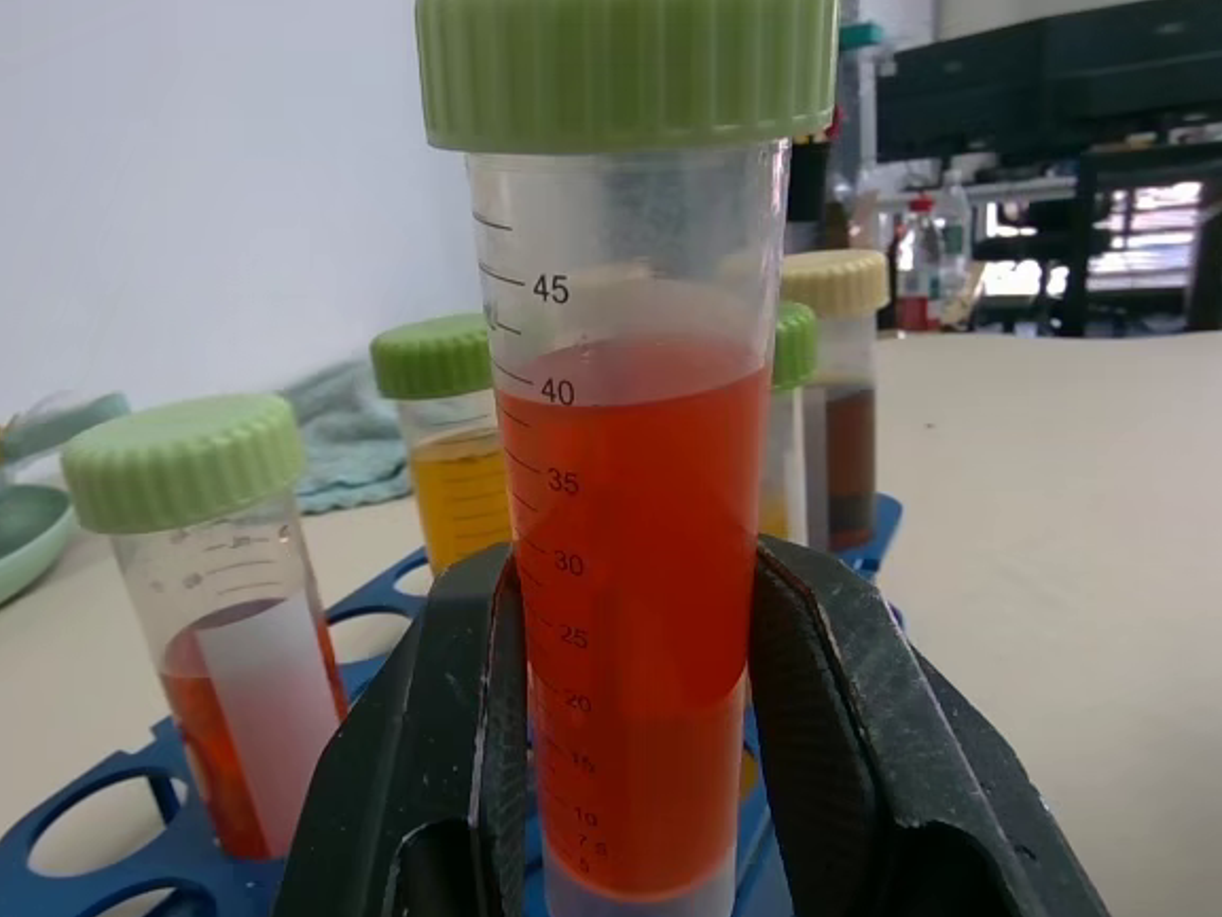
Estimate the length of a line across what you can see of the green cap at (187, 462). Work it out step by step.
Real size: about 3.4 cm
Opposite edges: (71, 492), (297, 435)
Apparent size = sqrt((297 - 71)^2 + (492 - 435)^2) = 233 px
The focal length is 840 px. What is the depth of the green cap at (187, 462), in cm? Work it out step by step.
Distance = focal length * real size / apparent size = 840 * 3.4 / 233 = 12.3 cm
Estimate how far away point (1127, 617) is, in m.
0.25
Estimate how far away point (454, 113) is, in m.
0.06
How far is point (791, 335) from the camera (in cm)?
14.4
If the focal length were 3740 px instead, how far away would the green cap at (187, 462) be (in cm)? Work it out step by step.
Distance = focal length * real size / apparent size = 3740 * 3.4 / 233 = 54.6 cm
